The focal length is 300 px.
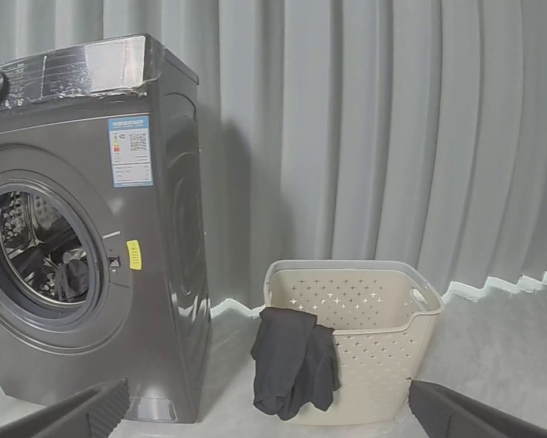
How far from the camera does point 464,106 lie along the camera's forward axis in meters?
1.001

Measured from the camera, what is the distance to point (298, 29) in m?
0.914

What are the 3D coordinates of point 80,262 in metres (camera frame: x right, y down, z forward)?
(-0.502, 0.111, 0.695)

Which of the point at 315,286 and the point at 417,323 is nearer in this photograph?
the point at 417,323

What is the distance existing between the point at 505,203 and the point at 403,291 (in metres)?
0.801

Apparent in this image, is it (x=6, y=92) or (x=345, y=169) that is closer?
(x=6, y=92)

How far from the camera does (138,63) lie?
0.406 m

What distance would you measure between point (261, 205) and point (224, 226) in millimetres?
173

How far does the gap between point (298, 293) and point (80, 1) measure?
1.194 meters

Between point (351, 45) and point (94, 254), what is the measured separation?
3.233 feet

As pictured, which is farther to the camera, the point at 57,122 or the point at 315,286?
the point at 315,286

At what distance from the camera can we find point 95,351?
1.834ft

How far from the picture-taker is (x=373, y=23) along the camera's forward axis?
2.919 feet

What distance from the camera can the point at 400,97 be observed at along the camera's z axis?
100.1 centimetres

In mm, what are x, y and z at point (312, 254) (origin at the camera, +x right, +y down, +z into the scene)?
(147, 131, 1126)

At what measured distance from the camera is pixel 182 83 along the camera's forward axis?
612 millimetres

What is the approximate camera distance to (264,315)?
1.889 ft
